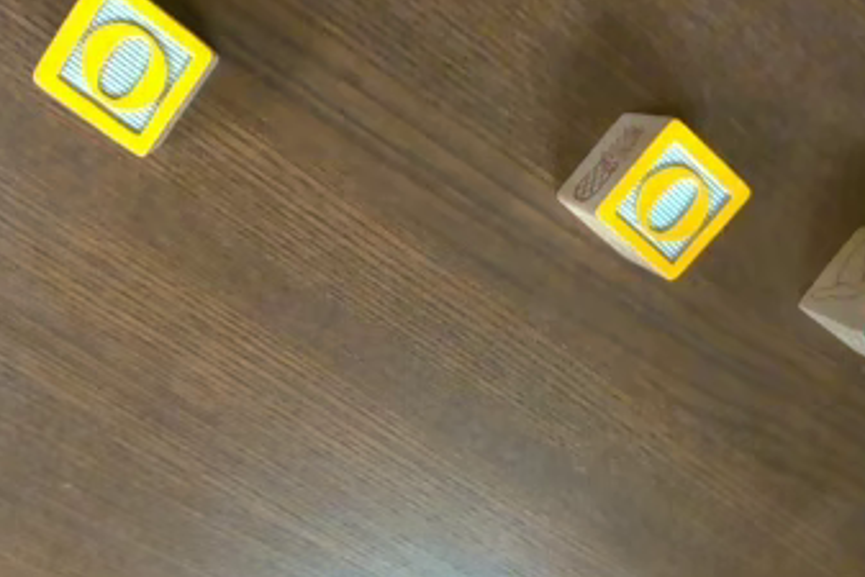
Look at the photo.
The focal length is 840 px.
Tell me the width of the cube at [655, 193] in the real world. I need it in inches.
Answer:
1.6in.
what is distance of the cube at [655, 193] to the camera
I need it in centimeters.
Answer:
21.2cm.
